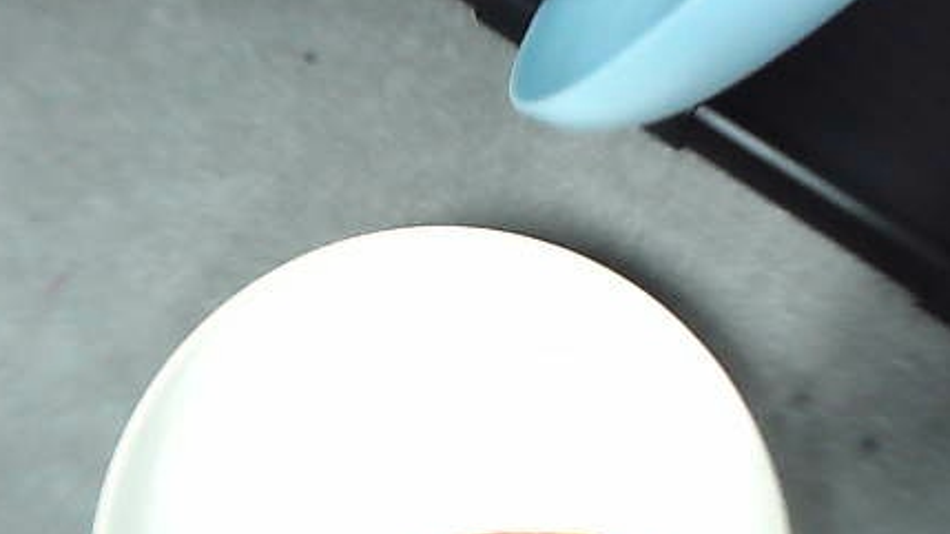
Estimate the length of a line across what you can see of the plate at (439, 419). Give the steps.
True span ≈ 18.8 cm
Edges: (110, 466), (752, 421)
Apparent span = √((752 − 110)² + (466 − 421)²) = 644 px
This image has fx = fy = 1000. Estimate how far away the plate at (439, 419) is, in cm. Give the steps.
Distance from the camera = focal length × true span / apparent span = 1000 × 18.8 / 644 = 29.2 cm
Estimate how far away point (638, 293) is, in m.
0.287
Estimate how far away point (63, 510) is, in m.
0.325
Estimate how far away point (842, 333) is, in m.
0.308
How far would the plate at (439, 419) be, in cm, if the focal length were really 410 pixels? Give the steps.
Distance from the camera = focal length × true span / apparent span = 410 × 18.8 / 644 = 12.0 cm
